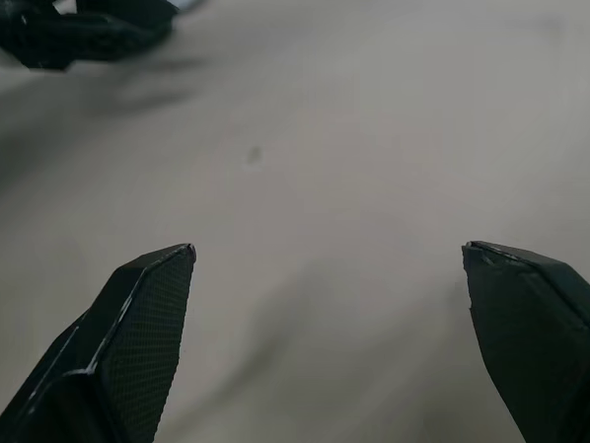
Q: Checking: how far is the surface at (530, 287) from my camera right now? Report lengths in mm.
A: Maybe 71 millimetres.
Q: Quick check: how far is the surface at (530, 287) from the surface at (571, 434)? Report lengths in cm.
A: They're about 2.3 centimetres apart.
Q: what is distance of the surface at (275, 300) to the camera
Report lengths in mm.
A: Maybe 142 millimetres.
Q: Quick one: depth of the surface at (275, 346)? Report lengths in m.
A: Maybe 0.129 metres.
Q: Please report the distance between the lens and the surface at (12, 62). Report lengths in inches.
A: Estimated at 9.9 inches.
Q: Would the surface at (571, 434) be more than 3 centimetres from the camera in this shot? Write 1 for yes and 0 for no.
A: 1
